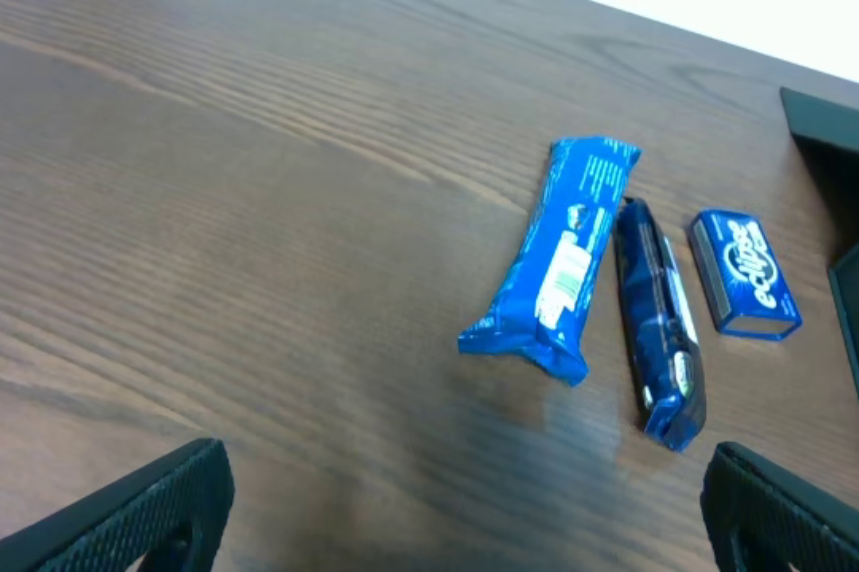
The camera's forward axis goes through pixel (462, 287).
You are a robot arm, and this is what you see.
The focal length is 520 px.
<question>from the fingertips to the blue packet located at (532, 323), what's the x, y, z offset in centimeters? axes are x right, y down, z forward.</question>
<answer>3.0, -1.8, 12.1</answer>
